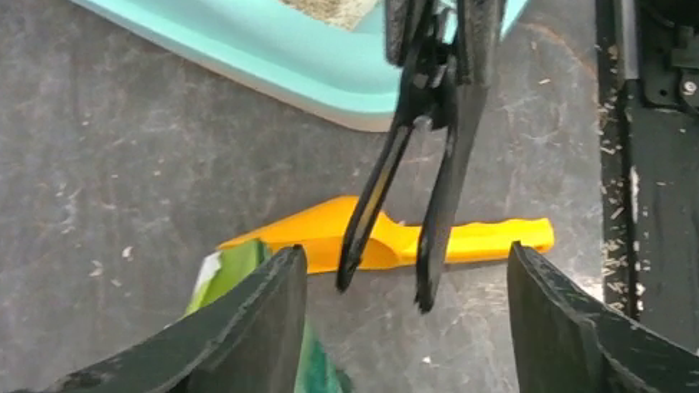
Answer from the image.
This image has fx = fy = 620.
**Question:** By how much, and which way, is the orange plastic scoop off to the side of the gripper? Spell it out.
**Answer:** left six centimetres

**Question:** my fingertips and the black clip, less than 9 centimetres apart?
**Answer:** yes

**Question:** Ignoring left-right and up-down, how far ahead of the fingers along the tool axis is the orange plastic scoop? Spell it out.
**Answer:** sixteen centimetres

